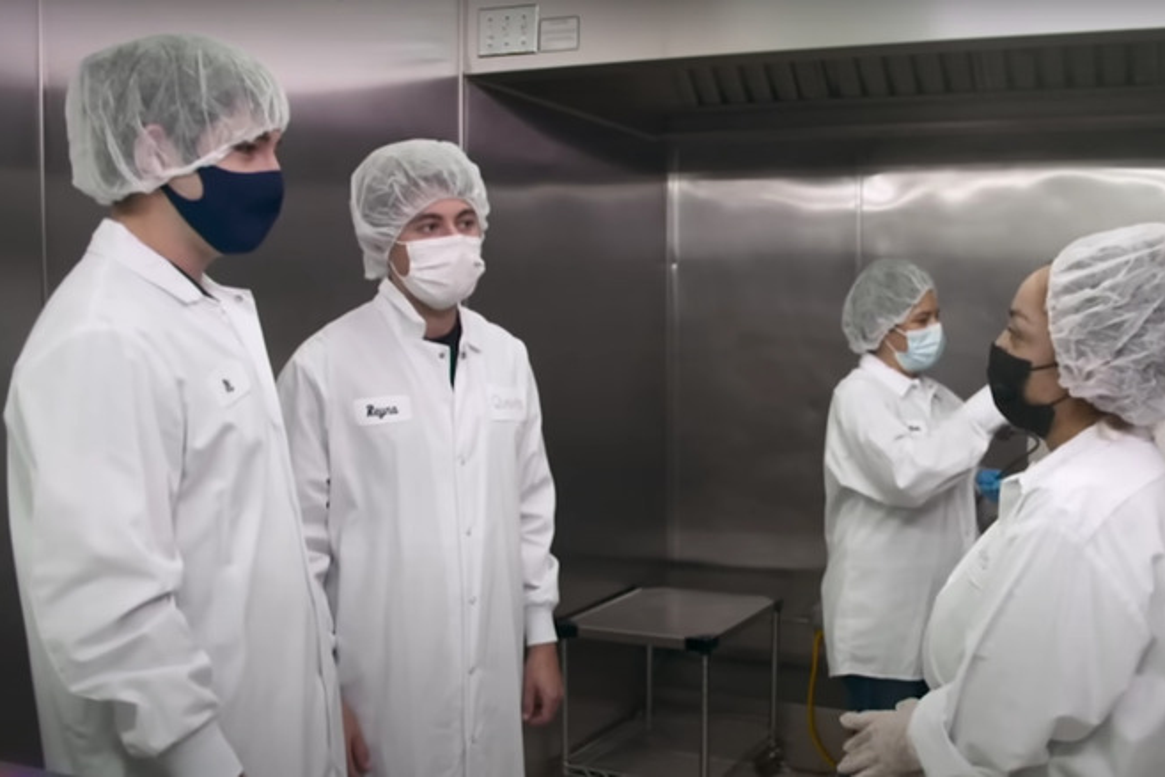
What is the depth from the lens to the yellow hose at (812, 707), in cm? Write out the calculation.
Edge pixels: (815, 630), (830, 768)
True size across the view ≈ 32.7 cm
Size in the image = sqrt((830 - 815)^2 + (768 - 630)^2) = 139 px
Focal length ≈ 1180 px
Distance = focal length * true size / size in the image = 1180 * 32.7 / 139 = 277.6 cm
